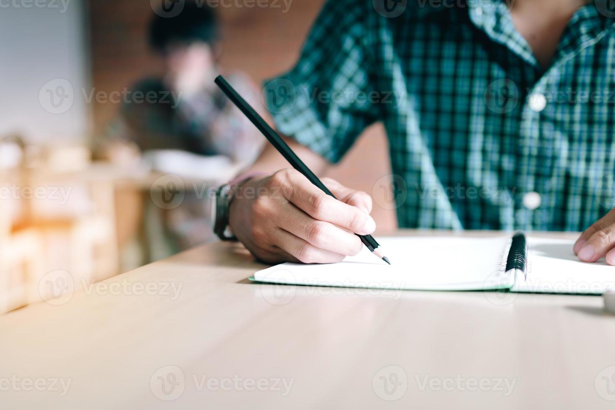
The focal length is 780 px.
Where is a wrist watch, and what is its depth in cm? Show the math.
Pixel: (225, 205)
Edges: (216, 234), (243, 174)
Apparent size = sqrt((243 - 216)^2 + (234 - 174)^2) = 66 px
True size ≈ 5.1 cm
Depth = focal length * true size / apparent size = 780 * 5.1 / 66 = 60.3 cm
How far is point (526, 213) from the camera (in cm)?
74.4
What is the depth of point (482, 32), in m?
0.735
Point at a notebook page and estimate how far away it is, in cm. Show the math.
Pixel: (409, 265)
Edges: (254, 276), (503, 260)
Apparent size = sqrt((503 - 254)^2 + (276 - 260)^2) = 250 px
True size ≈ 15.4 cm
Depth = focal length * true size / apparent size = 780 * 15.4 / 250 = 48.0 cm
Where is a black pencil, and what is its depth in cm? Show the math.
Pixel: (286, 151)
Edges: (216, 77), (390, 264)
Apparent size = sqrt((390 - 216)^2 + (264 - 77)^2) = 255 px
True size ≈ 16.7 cm
Depth = focal length * true size / apparent size = 780 * 16.7 / 255 = 51.1 cm
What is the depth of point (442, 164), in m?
0.788
